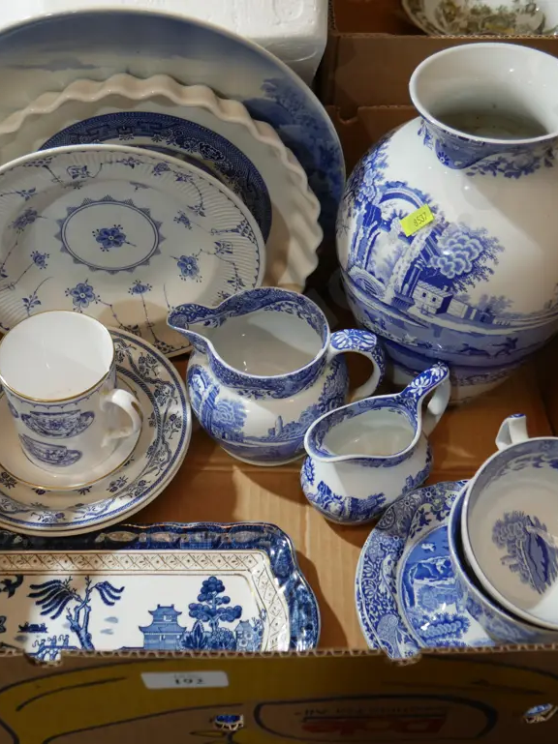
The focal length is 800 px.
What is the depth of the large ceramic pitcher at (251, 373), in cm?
59.0
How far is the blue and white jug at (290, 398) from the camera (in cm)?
59.0
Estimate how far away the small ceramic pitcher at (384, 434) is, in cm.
57.9
